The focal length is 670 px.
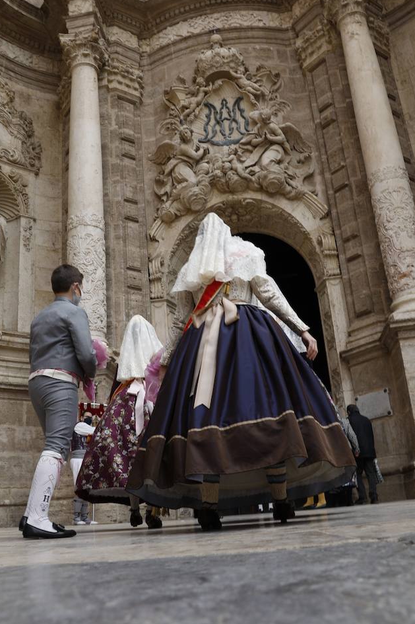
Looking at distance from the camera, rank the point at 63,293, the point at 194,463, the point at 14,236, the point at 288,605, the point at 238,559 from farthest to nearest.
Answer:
the point at 14,236
the point at 63,293
the point at 194,463
the point at 238,559
the point at 288,605

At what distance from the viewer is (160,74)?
11135mm

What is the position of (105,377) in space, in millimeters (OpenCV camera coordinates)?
(-1300, 831, 8536)

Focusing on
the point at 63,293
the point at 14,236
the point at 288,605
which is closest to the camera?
the point at 288,605

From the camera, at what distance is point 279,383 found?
10.2 ft

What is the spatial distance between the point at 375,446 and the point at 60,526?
5297mm

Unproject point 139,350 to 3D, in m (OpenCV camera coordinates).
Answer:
(-0.56, 0.31, 5.51)

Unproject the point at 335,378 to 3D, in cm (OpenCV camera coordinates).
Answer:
(168, 87, 903)

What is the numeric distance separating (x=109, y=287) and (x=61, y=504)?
2.99 m

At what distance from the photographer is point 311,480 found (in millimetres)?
3512

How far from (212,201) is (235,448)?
7.70 meters

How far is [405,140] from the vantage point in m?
10.1

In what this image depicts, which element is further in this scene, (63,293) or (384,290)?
(384,290)

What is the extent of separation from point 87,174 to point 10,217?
1647mm

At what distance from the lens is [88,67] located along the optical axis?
10136 millimetres

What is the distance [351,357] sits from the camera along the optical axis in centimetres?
885

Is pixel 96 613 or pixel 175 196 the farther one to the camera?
pixel 175 196

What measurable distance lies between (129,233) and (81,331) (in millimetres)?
6448

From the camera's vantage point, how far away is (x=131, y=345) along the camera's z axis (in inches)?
219

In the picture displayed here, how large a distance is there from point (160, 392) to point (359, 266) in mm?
6380

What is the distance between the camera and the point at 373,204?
892 centimetres

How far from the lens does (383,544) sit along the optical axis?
1435 millimetres

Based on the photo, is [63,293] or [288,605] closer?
[288,605]
